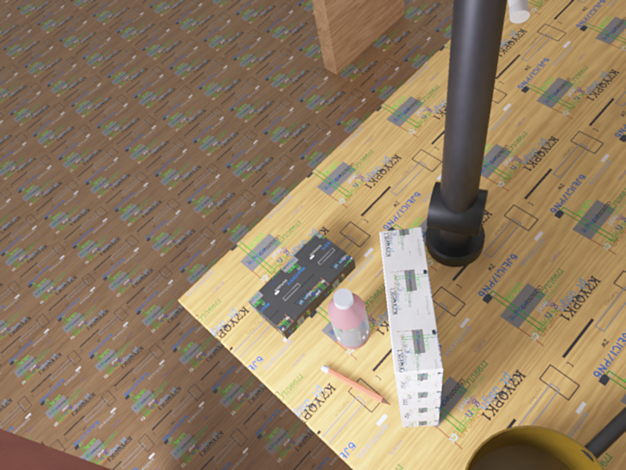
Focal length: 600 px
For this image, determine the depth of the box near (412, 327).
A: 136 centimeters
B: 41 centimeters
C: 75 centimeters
C
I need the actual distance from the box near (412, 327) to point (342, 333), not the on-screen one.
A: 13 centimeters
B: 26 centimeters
B
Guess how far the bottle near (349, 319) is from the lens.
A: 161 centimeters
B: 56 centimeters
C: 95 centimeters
C
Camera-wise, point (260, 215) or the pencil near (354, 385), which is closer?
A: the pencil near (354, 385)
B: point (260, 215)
A
